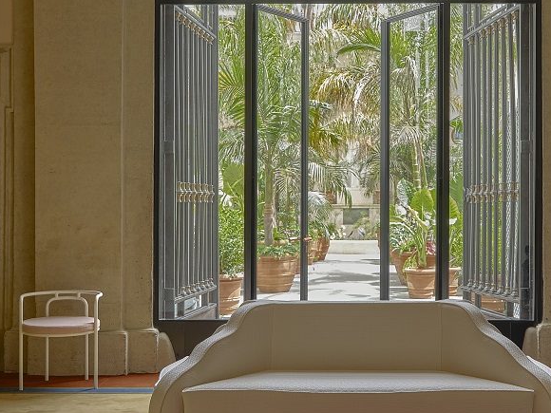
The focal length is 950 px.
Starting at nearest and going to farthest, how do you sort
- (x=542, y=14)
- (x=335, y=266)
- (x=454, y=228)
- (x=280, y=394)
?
1. (x=280, y=394)
2. (x=542, y=14)
3. (x=454, y=228)
4. (x=335, y=266)

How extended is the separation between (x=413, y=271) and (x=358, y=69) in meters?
4.89

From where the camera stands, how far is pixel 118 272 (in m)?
6.87

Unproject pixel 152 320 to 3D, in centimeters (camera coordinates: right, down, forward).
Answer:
(-88, 82, 696)

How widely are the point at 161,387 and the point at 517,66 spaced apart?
3934mm

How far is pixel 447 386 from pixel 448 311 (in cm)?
60

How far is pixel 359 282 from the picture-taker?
11888 millimetres

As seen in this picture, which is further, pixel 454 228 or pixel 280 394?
pixel 454 228

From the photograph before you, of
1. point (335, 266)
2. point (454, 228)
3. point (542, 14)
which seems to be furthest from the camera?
point (335, 266)

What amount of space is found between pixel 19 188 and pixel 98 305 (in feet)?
3.43

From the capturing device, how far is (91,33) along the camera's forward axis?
269 inches

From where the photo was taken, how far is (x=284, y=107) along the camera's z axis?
12884mm

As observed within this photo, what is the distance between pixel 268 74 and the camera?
12.5 metres

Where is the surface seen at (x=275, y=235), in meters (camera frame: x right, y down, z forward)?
(0.00, 0.35, 11.24)

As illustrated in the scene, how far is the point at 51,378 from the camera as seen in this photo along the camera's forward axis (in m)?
6.82

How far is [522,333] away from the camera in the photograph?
6.84m

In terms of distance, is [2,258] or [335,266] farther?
[335,266]

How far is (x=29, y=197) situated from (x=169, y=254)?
1.08 m

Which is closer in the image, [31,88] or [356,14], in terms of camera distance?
[31,88]

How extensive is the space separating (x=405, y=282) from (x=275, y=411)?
7.21 metres

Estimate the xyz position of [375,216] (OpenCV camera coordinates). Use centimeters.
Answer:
(162, 17, 1528)

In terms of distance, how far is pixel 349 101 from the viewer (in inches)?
569

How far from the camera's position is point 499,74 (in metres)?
7.06
